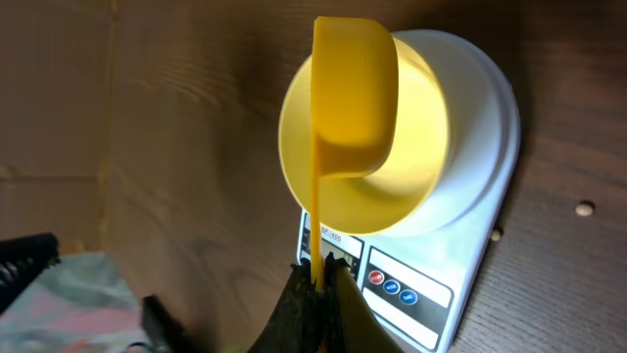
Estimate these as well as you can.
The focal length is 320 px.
Q1. Report the depth value at the spot at <418, 232>.
1) 0.219 meters
2) 0.322 meters
A1. 1) 0.219 meters

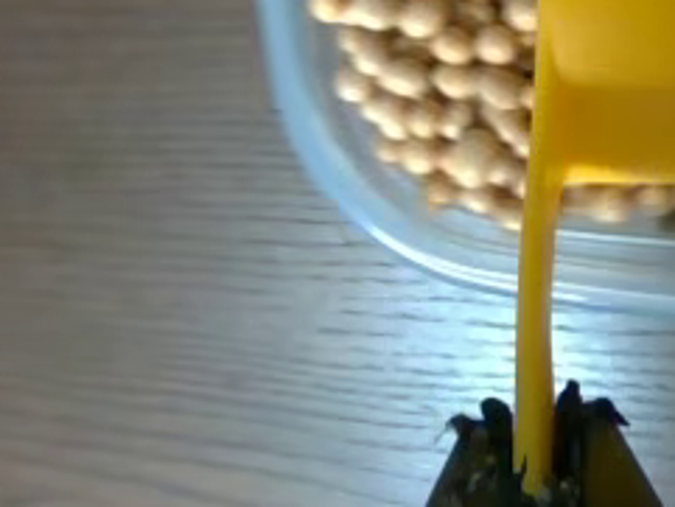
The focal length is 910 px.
Q2. Report the depth value at the spot at <158, 155>.
1) 0.126 meters
2) 0.063 meters
3) 0.252 meters
4) 0.032 meters
A2. 3) 0.252 meters

